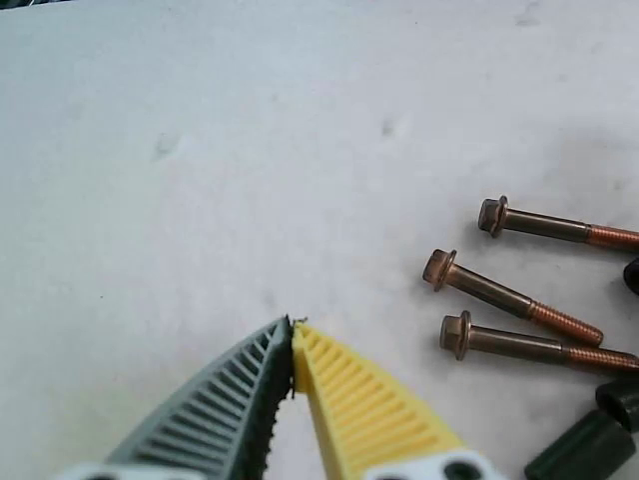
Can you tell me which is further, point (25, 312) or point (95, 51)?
point (95, 51)

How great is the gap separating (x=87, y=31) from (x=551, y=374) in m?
0.428

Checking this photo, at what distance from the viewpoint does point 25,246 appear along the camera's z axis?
0.266 meters

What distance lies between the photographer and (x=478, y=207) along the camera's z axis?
22.8 cm

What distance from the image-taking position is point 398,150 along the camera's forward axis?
0.255 metres

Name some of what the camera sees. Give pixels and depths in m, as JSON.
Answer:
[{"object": "bolts", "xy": [509, 296], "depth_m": 0.189}]

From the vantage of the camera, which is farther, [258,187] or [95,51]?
[95,51]

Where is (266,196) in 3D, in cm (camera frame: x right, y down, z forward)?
(-3.1, -2.6, 25.2)

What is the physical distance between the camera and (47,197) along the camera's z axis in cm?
28.5

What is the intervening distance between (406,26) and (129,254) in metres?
0.240

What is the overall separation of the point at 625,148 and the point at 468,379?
0.151 metres

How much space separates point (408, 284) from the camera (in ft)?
0.690

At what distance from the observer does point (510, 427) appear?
0.171 m

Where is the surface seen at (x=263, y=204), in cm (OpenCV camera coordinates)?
(-3.2, -2.1, 24.9)

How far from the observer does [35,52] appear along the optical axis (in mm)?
385

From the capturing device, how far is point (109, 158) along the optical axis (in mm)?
293

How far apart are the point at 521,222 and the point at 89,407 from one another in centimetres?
21.4

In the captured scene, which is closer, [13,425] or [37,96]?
[13,425]
